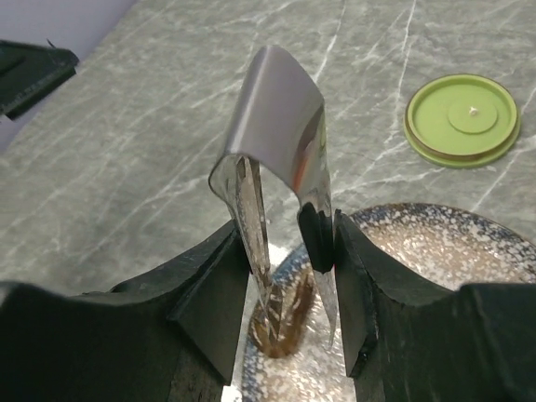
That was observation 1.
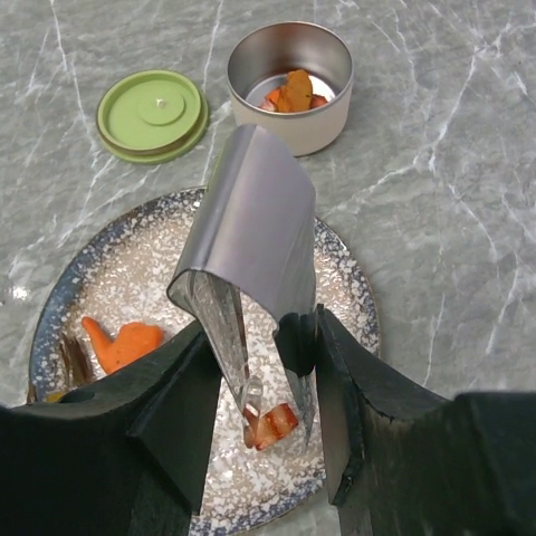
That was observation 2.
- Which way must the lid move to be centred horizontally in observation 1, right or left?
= left
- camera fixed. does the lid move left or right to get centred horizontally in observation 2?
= right
